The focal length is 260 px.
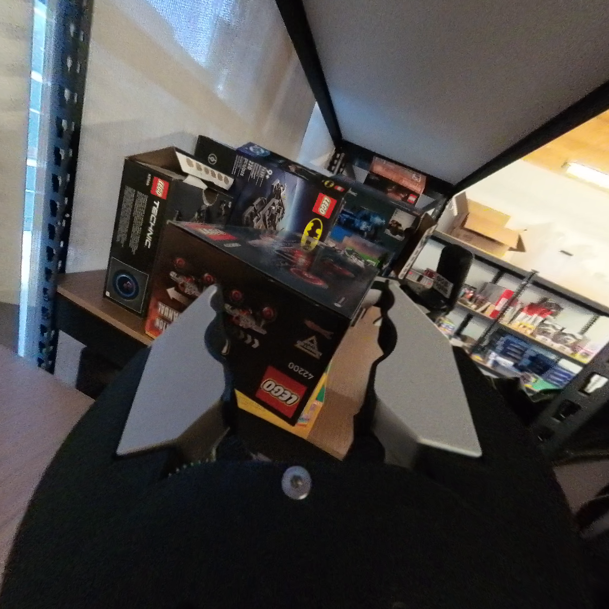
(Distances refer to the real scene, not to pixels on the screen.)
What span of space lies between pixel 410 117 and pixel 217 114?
601 millimetres

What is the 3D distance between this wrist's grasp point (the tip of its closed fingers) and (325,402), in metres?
0.255

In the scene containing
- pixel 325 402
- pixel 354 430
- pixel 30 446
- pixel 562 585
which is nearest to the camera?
pixel 562 585

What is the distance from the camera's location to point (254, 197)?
1.368ft

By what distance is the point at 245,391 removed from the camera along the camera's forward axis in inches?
6.77

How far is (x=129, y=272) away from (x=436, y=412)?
385 millimetres

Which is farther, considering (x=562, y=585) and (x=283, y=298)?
(x=283, y=298)

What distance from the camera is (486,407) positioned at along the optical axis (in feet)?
0.223

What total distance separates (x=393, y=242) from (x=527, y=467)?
0.679 metres

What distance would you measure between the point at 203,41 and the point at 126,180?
29.8 centimetres

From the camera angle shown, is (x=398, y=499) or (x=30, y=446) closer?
(x=398, y=499)

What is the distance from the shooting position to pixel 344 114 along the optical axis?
0.968 meters

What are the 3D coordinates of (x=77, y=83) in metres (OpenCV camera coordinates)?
(-0.255, -0.249, 0.287)

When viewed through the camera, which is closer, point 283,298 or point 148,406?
point 148,406

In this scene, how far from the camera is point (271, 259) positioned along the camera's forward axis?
0.606ft

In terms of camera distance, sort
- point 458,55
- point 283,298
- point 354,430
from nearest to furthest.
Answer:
point 283,298
point 354,430
point 458,55

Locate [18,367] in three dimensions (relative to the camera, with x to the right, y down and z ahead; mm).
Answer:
(-253, 56, 226)

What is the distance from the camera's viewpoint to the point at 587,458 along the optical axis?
13.54 inches

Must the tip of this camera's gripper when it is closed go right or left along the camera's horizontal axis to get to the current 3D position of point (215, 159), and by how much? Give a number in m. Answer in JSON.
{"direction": "left", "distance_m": 0.163}

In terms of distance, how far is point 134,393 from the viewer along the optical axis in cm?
7.3

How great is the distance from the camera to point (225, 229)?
20.0 centimetres

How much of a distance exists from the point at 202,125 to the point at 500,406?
0.610 m

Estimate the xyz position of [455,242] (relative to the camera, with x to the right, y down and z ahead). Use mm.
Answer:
(1741, -716, 2937)

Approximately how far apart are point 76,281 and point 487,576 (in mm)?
494

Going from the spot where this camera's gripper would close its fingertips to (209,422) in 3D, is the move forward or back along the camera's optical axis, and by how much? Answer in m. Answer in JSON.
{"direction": "back", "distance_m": 0.085}

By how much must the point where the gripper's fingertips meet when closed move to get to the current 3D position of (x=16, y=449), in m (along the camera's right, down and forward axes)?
(-0.198, 0.114, 0.023)

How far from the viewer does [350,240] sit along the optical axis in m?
0.655
